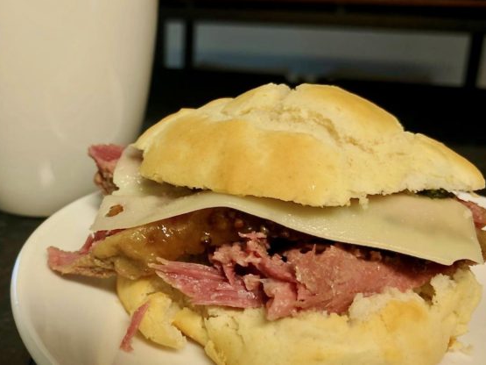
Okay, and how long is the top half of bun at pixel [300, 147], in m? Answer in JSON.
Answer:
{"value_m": 0.103}
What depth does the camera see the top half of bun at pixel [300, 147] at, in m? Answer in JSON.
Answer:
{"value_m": 0.255}
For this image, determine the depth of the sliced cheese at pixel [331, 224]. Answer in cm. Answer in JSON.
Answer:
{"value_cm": 25.4}
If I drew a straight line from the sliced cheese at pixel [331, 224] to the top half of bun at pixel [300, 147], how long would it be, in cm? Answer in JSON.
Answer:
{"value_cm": 2.4}
